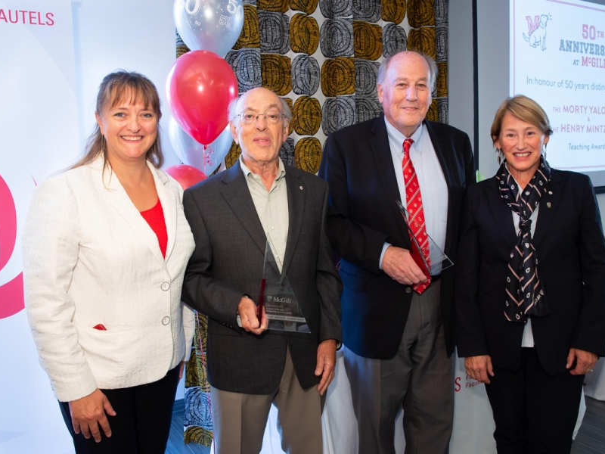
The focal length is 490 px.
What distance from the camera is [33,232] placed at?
53.1 inches

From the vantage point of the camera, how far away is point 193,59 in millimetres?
2555

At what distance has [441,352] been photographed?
201 centimetres

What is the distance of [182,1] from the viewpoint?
271 centimetres

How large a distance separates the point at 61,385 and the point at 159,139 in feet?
2.73

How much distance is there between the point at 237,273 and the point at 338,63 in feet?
9.04

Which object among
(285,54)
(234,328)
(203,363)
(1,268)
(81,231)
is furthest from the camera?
(285,54)

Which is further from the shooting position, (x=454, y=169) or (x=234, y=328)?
(x=454, y=169)

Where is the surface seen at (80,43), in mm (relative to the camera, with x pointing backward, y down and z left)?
(-3148, -1185, 1434)

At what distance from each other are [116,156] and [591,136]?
4421mm

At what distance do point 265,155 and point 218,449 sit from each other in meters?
1.04

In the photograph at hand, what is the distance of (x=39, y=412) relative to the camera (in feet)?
8.50

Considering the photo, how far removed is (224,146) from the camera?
2.99 meters

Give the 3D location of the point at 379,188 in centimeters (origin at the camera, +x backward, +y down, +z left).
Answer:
(-198, -16, -31)

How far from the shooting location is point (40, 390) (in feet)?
8.49

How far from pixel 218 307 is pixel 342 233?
63 centimetres

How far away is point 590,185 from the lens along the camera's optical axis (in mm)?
1762

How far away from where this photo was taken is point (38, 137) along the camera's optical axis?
2.54 m

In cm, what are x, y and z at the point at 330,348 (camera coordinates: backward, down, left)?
(-177, 44, -10)

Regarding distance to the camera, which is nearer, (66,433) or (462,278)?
(462,278)

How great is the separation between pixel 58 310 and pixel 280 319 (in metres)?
0.63

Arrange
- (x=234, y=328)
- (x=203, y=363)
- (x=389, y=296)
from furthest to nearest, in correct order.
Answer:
(x=203, y=363), (x=389, y=296), (x=234, y=328)

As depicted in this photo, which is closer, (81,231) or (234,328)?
(81,231)
